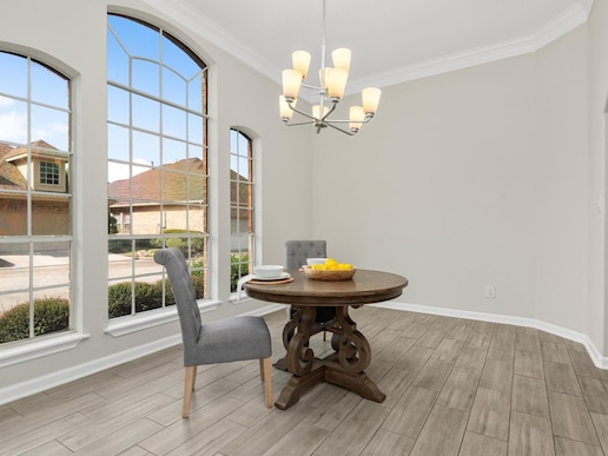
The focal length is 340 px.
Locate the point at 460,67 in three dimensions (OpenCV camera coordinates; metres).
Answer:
(1.88, -1.93, 4.05)

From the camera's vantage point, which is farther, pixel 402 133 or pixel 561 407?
pixel 402 133

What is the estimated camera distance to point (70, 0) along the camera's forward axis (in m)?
2.54

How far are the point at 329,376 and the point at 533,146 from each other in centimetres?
326

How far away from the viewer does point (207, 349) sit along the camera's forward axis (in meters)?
1.99

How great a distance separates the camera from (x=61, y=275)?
2.58 metres

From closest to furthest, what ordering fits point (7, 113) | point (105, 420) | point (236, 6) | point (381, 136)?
point (105, 420)
point (7, 113)
point (236, 6)
point (381, 136)

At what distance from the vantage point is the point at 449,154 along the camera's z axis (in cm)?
411

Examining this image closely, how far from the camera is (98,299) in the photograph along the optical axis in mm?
2685

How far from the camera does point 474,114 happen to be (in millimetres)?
3969

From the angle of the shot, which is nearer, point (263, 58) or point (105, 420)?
point (105, 420)

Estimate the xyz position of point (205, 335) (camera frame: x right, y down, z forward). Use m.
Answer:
(-0.58, 0.64, 2.05)

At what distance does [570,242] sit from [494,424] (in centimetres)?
233

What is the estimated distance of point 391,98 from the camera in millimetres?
4528

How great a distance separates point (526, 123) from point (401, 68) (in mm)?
1641

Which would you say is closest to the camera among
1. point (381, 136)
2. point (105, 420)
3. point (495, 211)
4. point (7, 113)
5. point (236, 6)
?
point (105, 420)

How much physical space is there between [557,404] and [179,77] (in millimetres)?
4083

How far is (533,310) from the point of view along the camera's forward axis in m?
3.63

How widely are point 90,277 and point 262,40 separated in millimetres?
2946

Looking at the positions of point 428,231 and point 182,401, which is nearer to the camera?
point 182,401

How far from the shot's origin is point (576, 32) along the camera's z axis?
10.5 ft

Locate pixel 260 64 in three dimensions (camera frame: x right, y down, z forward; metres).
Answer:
(-0.52, -2.00, 4.22)

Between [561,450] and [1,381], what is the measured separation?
3200 millimetres
